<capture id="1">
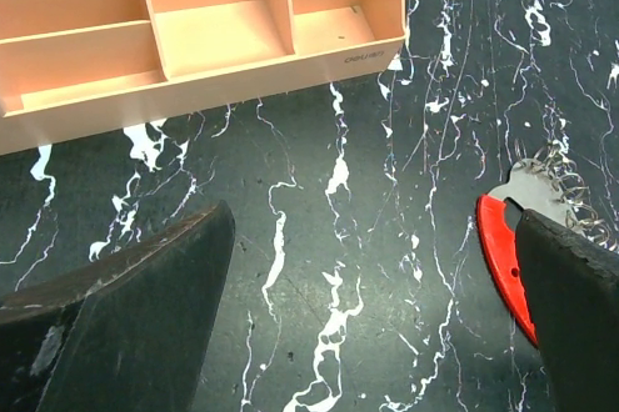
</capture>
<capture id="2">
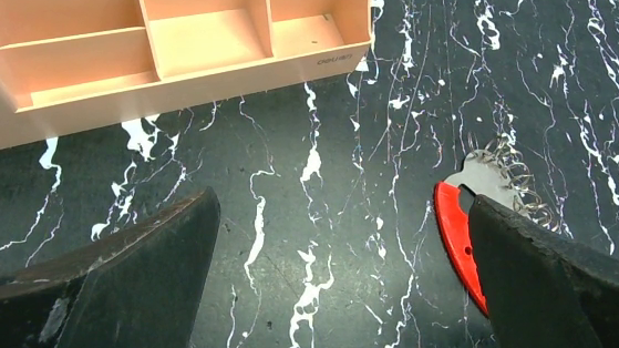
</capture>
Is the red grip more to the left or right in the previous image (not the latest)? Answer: Right.
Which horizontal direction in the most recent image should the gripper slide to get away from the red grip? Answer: Left.
